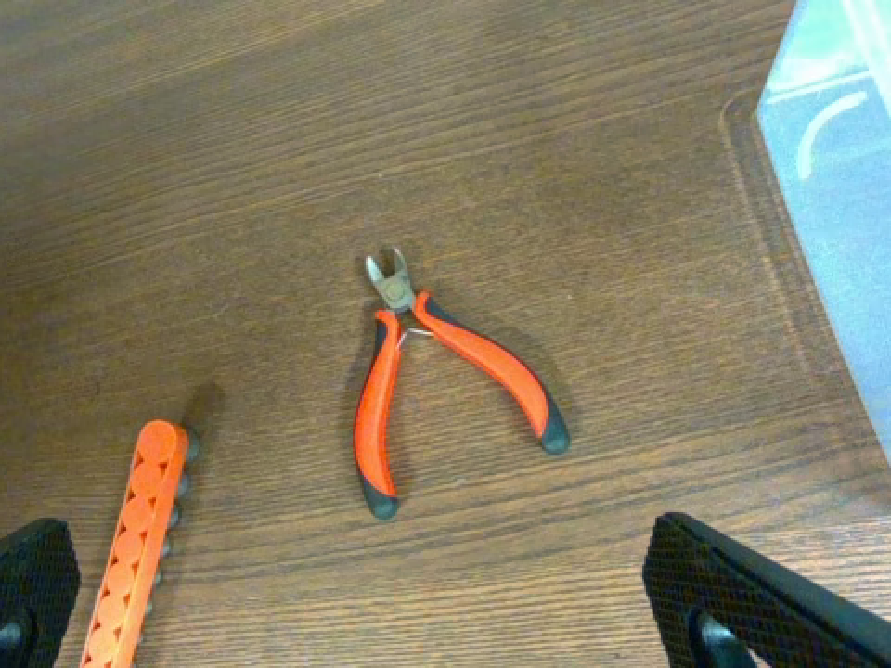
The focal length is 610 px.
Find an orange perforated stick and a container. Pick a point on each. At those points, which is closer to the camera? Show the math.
Orange perforated stick: at (160, 483), depth ≈ 24.9 cm
Container: at (856, 101), depth ≈ 15.6 cm
Compare the depths: 15.6 < 24.9
Closer: container
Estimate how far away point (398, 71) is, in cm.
29.6
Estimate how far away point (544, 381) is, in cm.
23.4
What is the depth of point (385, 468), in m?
0.24
